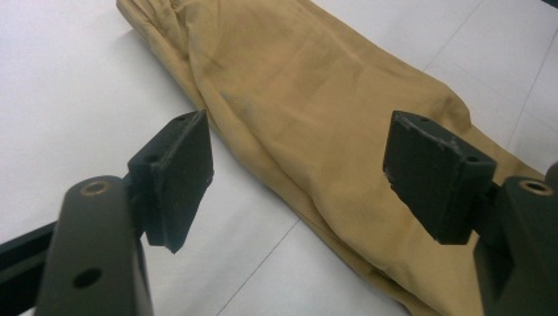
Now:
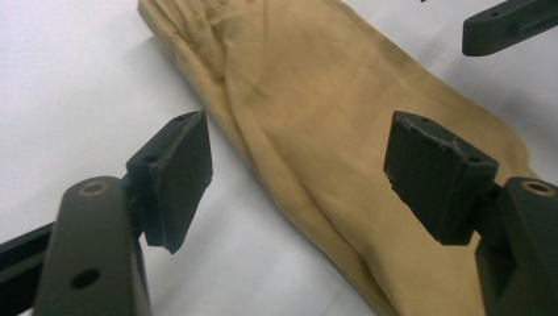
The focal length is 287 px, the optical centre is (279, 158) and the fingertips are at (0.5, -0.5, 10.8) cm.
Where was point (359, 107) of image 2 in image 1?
[304, 72]
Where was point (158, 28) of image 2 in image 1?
[133, 18]
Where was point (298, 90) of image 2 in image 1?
[249, 60]
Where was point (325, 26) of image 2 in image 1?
[272, 8]
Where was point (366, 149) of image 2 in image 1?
[311, 107]
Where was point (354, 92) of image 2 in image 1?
[299, 60]
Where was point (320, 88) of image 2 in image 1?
[268, 58]
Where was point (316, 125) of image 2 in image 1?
[264, 87]
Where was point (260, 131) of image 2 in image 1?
[218, 95]
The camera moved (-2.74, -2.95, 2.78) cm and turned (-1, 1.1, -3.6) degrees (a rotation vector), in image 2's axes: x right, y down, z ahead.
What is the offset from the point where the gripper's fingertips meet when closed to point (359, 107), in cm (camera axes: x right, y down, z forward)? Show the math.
In image 1: (304, 72)
Lens distortion: small
With the camera's turn undone = (304, 72) rotated by (1, -1.1, 3.6) degrees = (304, 68)
Shift in x = 304 − 359 = -55 px
Pixels from centre = 304 − 279 = 25 px
Depth = (focal length × move right − pixels from centre × move ahead) ÷ shift = (287 × (-2.74) − 25 × 2.78) ÷ (-55) = (-786.38 − 69.5) ÷ (-55) = -855.88 ÷ (-55) = 15.6 cm
Right of the camera = (x − centre x) × depth ÷ focal length = (359 − 279) × 15.6 ÷ 287 = 4.3 cm
Down from the camera = (y − centre y) × depth ÷ focal length = (107 − 158) × 15.6 ÷ 287 = -2.8 cm
From the fingertips = (right, down, depth) − fingertips = (4.3, -2.8, 15.6) − (0.5, -0.5, 10.8) = (3.8, -2.3, 4.8) cm
Is that point where the fingertips would close? no
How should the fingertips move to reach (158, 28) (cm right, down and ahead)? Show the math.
In image 1: (133, 18)
Lens distortion: small
With the camera's turn undone = (133, 18) rotated by (1, -1.1, 3.6) degrees = (134, 1)
Shift in y = 1 − 28 = -27 px
Pixels from centre = 1 − 158 = -157 px
Depth = (focal length × move down − pixels from centre × move ahead) ÷ shift = (287 × (-2.95) − (-157) × 2.78) ÷ (-27) = (-846.65 − (-436.46)) ÷ (-27) = -410.19 ÷ (-27) = 15.2 cm
Right of the camera = (x − centre x) × depth ÷ focal length = (158 − 279) × 15.2 ÷ 287 = -6.4 cm
Down from the camera = (y − centre y) × depth ÷ focal length = (28 − 158) × 15.2 ÷ 287 = -6.9 cm
From the fingertips = (right, down, depth) − fingertips = (-6.4, -6.9, 15.2) − (0.5, -0.5, 10.8) = (-6.9, -6.4, 4.4) cm
Is that point where the fingertips would close? no
